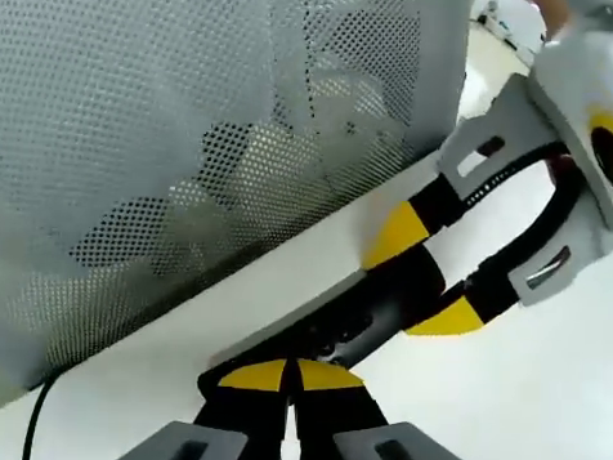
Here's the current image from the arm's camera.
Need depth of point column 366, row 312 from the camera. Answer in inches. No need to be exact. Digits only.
6

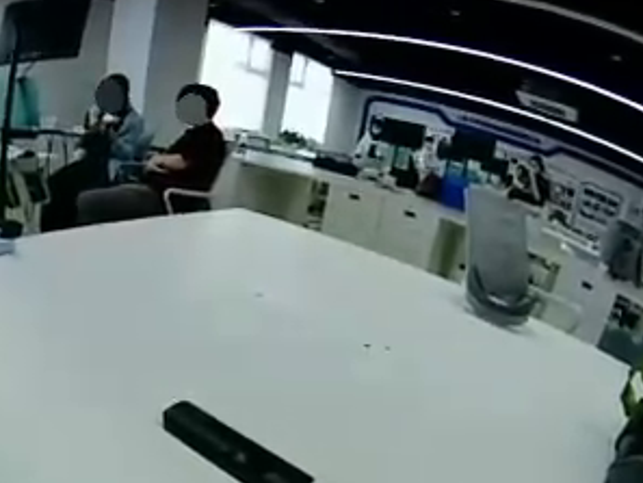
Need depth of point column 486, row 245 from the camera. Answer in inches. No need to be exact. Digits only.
64

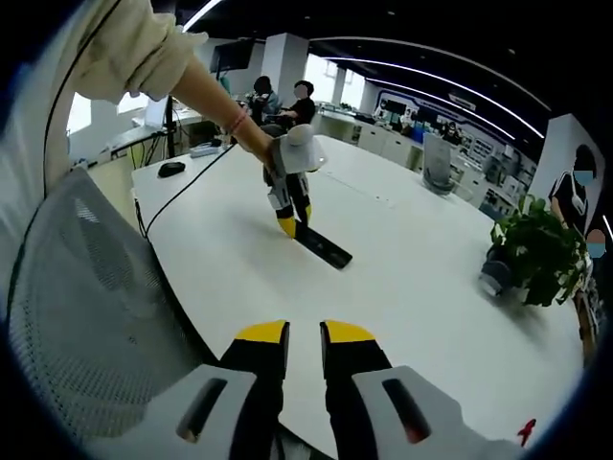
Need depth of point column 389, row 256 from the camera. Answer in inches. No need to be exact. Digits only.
16

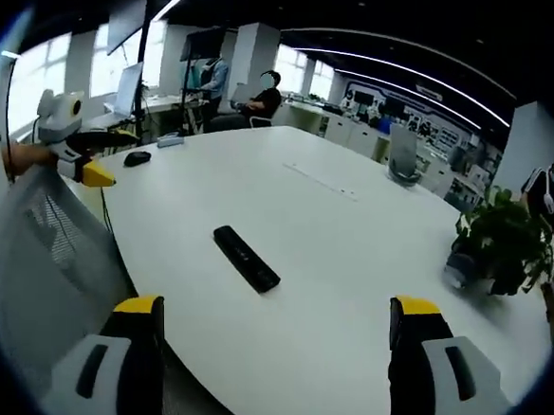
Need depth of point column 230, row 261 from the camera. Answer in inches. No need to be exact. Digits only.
13

